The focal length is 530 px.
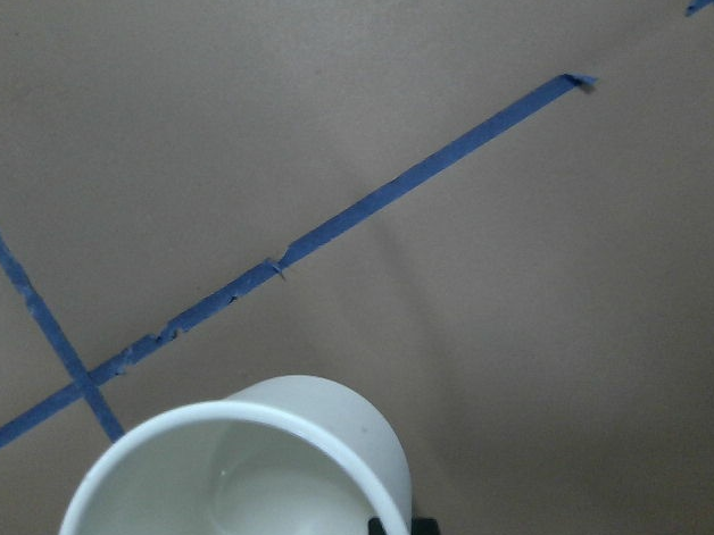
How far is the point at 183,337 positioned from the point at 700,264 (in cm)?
27.4

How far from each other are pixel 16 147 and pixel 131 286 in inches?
3.98

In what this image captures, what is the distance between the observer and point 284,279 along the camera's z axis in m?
0.283

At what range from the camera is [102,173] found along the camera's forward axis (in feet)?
0.943

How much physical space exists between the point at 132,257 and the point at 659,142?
0.933ft

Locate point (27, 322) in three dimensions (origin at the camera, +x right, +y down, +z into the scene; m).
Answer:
(-0.184, 0.030, 0.292)

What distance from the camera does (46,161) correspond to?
0.289 meters

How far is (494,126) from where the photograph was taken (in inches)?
10.74

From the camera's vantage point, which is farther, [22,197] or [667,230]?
[22,197]

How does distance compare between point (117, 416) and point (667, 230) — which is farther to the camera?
point (117, 416)

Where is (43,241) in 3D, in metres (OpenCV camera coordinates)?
(-0.174, -0.015, 0.291)

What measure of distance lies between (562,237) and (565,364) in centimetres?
6.6

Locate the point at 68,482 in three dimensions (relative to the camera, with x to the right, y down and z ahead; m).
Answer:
(-0.161, 0.120, 0.293)

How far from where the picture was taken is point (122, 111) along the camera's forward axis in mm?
286

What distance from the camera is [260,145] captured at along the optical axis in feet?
0.923

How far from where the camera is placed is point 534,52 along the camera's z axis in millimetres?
271

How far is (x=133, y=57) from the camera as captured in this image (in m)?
0.284

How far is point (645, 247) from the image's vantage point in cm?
27.0

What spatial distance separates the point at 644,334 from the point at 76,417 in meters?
0.309

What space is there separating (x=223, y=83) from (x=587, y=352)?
0.239 metres
